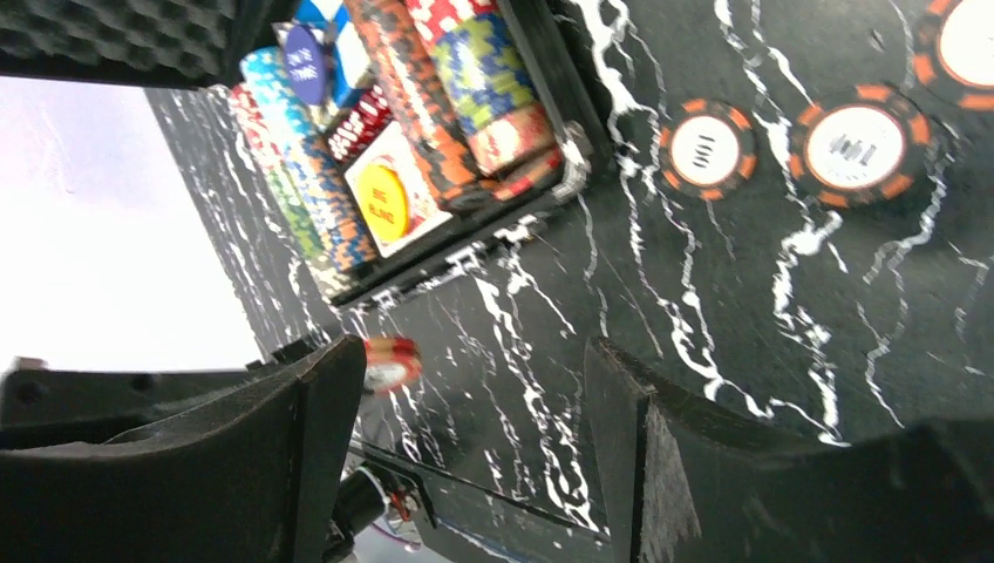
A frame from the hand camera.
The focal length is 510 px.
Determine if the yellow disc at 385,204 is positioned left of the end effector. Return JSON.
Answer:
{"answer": true}
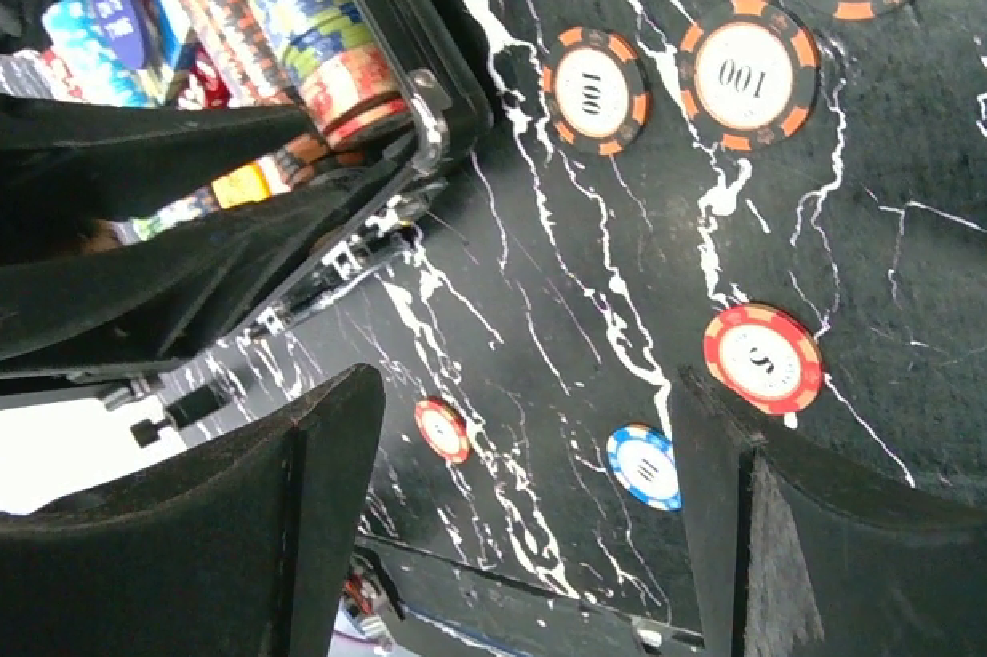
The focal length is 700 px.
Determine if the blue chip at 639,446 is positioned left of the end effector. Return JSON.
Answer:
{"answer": false}
